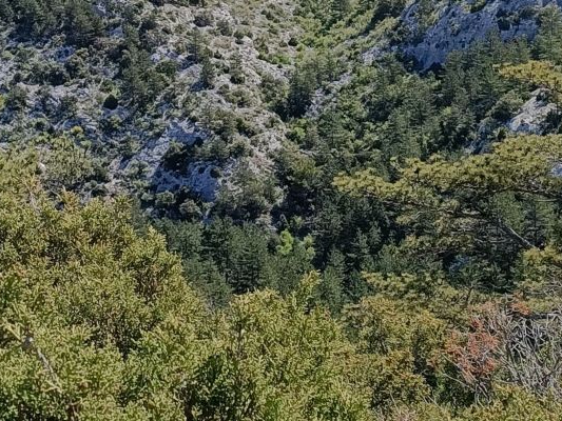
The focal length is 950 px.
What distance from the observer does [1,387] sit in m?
6.17

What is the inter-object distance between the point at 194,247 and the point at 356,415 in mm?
43796

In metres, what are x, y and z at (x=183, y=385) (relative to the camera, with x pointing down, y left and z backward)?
(1.46, 0.81, -7.93)

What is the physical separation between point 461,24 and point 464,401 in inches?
2146

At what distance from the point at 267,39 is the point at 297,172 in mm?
18632

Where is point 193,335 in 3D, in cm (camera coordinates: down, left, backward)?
(110, 78, -844)

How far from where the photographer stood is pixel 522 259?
67.2ft

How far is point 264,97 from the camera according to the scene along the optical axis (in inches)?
2646

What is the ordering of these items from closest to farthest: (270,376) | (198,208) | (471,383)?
1. (270,376)
2. (471,383)
3. (198,208)

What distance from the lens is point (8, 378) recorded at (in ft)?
20.0

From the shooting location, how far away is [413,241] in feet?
72.1

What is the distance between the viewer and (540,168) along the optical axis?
21249mm

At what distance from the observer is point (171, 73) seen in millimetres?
66729

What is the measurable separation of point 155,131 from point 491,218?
141ft

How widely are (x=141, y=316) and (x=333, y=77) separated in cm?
5973

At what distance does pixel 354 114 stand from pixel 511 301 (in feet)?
146

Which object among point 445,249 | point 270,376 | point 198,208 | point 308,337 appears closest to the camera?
point 270,376

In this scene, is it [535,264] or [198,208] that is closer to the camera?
[535,264]

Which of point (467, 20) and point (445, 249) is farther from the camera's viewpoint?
point (467, 20)

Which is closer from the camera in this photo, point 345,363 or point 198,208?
point 345,363

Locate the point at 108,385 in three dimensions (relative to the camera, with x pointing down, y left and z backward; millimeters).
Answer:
(1225, 1188, -6520)

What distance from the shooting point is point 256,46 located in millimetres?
72281

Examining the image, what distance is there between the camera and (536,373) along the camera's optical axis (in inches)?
553
